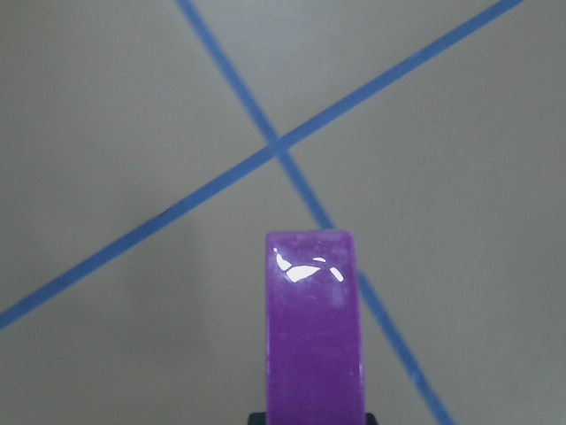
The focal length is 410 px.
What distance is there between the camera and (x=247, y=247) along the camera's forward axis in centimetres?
29.2

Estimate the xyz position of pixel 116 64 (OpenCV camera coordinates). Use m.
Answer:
(-0.125, -0.112, 0.306)

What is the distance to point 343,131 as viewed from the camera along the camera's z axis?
0.304 m

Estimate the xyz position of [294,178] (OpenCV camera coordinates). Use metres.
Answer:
(0.008, -0.026, 0.298)

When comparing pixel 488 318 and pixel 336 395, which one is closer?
pixel 336 395

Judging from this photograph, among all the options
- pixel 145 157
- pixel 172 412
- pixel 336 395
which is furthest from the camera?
pixel 145 157

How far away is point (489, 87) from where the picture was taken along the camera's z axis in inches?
12.23

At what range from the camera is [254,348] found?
0.932ft

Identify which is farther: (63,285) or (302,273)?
(63,285)

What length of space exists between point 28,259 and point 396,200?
264 mm

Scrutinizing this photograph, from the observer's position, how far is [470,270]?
0.294m

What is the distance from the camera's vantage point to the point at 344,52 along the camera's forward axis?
311mm

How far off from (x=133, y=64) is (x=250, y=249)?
164 millimetres

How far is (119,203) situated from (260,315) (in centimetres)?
12.8

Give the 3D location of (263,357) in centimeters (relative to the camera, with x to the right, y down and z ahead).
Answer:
(-1.4, 9.8, 28.4)

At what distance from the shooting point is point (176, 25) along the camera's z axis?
0.311 m

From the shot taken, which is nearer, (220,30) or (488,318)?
(488,318)

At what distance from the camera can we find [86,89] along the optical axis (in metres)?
0.303

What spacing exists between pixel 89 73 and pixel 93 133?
0.152ft

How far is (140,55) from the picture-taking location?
0.308 metres

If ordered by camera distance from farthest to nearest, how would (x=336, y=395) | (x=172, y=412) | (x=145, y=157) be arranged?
(x=145, y=157), (x=172, y=412), (x=336, y=395)

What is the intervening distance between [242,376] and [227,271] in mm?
72

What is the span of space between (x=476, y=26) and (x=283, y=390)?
31.1 cm
